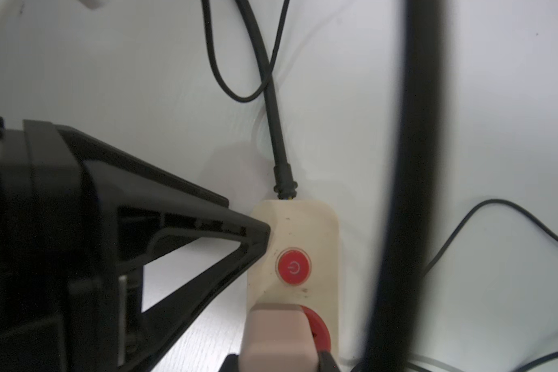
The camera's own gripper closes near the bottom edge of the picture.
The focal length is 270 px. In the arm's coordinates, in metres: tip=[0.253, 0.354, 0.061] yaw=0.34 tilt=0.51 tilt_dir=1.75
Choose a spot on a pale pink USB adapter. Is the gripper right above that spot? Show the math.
Pale pink USB adapter: pixel (277, 358)
Where the gripper would land: (267, 315)
Offset right in the image ~ -0.001 m
Offset up in the image ~ 0.011 m (measured in the arm's xy plane; from this camera angle, the point appears below the landing spot)
Image right, in the arm's axes = (cos(yaw), sin(yaw)) = (cos(0.34), sin(0.34)) = (0.943, 0.333)
Image up, in the arm's axes = (-sin(yaw), cos(yaw)) = (-0.333, 0.943)
Move = offset right * image right + offset up * image up = -0.001 * (0.943, 0.333) + 0.011 * (-0.333, 0.943) = (-0.005, 0.010) m
New position = tip + move = (0.253, 0.354) + (-0.005, 0.010) = (0.248, 0.364) m
Length of the move = sqrt((-0.005)**2 + 0.010**2) = 0.011 m
Lined up (within 0.02 m)? 0.011 < 0.02, so yes
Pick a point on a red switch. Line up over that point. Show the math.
Red switch: pixel (293, 265)
Where the gripper would land: (267, 315)
Offset right in the image ~ 0.011 m
Offset up in the image ~ 0.029 m
Image right, in the arm's axes = (cos(yaw), sin(yaw)) = (cos(0.34), sin(0.34)) = (0.943, 0.333)
Image up, in the arm's axes = (-sin(yaw), cos(yaw)) = (-0.333, 0.943)
Move = offset right * image right + offset up * image up = 0.011 * (0.943, 0.333) + 0.029 * (-0.333, 0.943) = (0.001, 0.031) m
New position = tip + move = (0.253, 0.354) + (0.001, 0.031) = (0.254, 0.385) m
Length of the move = sqrt(0.001**2 + 0.031**2) = 0.031 m
Already lined up (within 0.02 m)? 0.031 >= 0.02, so no
